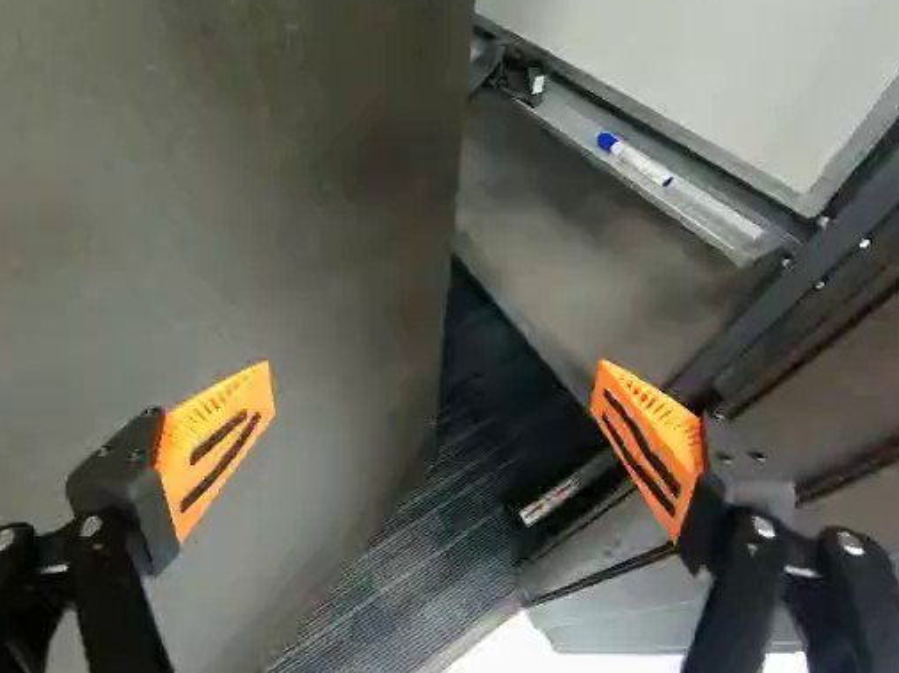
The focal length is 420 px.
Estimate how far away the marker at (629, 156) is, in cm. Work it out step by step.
Real span: about 12.4 cm
Edges: (597, 135), (670, 184)
Span in pixels = sqrt((670 - 597)^2 + (184 - 135)^2) = 88 px
Distance from the camera = focal length * real span / span in pixels = 420 * 12.4 / 88 = 59.2 cm
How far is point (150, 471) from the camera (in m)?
0.110
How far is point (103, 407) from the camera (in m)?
0.212
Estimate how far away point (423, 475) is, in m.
0.955
